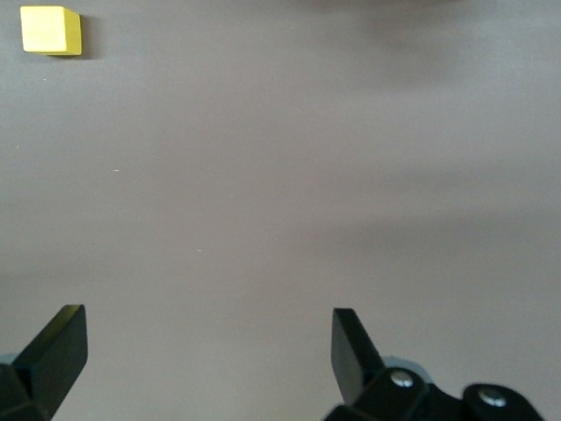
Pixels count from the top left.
Q1. Does the block measure less than 10 centimeters from side to side? Yes or no?
A1. yes

Q2. Estimate depth: the block. Measure in cm. Roughly is fine.
A2. 47

